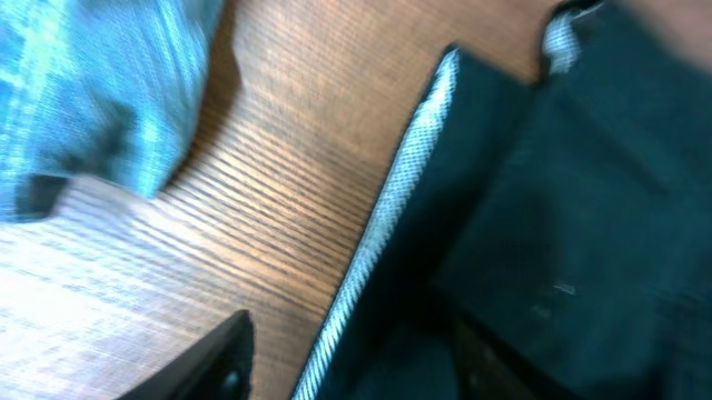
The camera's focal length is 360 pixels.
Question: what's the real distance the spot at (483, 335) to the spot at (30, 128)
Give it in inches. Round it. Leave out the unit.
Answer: 4

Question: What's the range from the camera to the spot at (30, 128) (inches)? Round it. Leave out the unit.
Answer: 3

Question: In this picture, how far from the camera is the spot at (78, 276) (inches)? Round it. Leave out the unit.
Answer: 5

